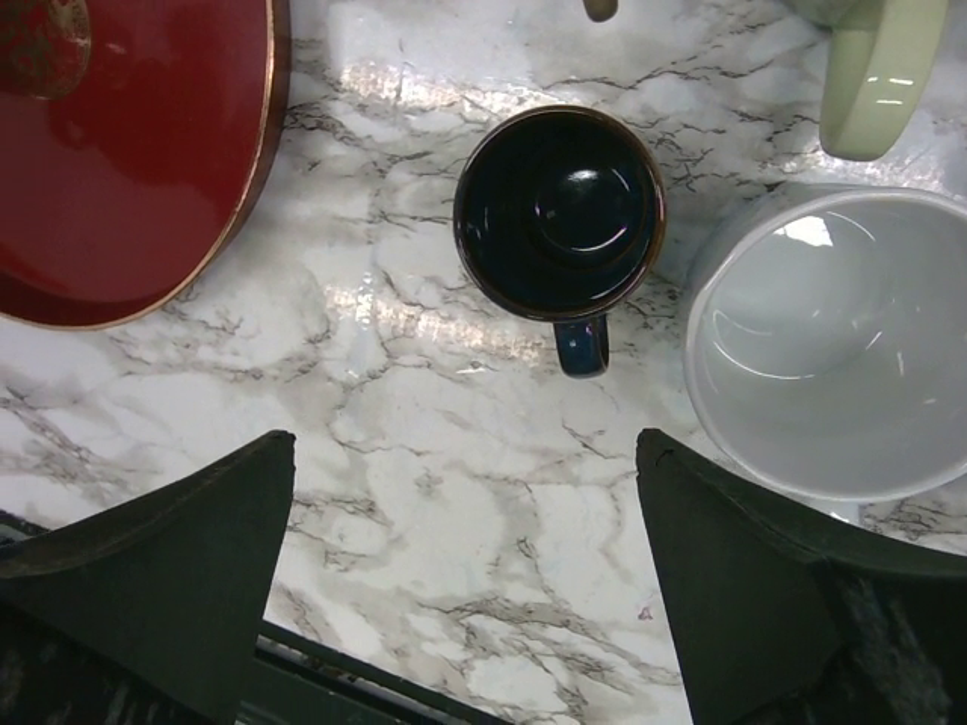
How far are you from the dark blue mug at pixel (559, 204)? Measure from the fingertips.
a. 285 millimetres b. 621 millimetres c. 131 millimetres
c

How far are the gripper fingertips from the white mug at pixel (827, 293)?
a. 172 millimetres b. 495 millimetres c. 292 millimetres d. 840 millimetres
a

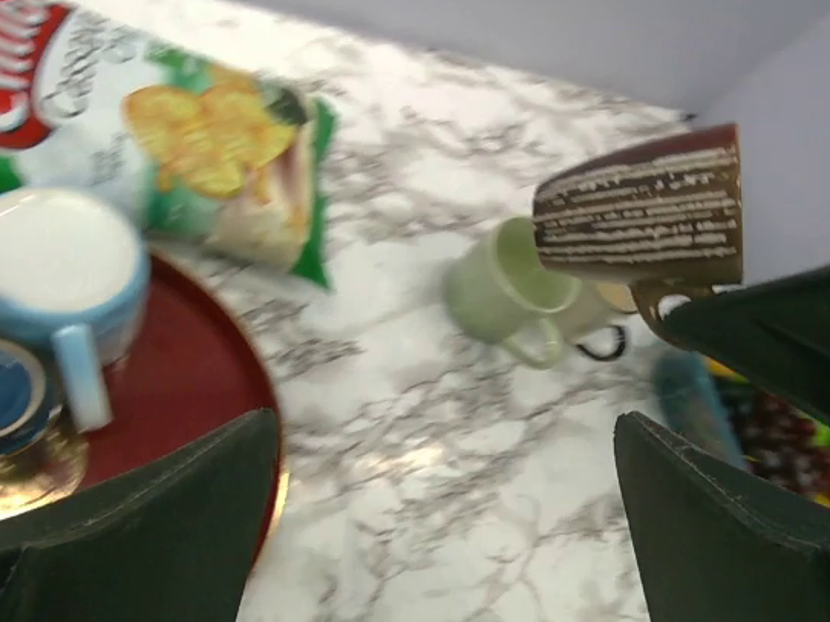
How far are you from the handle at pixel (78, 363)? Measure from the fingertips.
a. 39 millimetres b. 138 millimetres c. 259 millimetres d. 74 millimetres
c

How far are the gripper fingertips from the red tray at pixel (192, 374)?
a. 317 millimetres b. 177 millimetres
a

